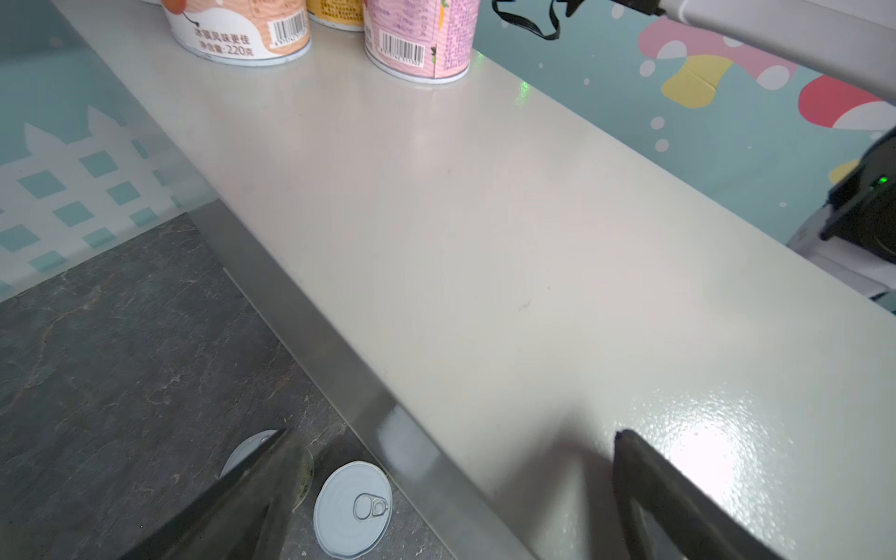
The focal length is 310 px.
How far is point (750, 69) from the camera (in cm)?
43.4
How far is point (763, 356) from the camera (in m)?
0.135
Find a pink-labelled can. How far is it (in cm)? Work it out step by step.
Pixel: (418, 33)
Edges: (365, 41), (472, 41)
Size in the image = 472 - 365 = 107 px
True size ≈ 6.9 cm
Depth = focal length · true size / size in the image = 310 · 6.9 / 107 = 20.0 cm
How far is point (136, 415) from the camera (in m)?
0.367
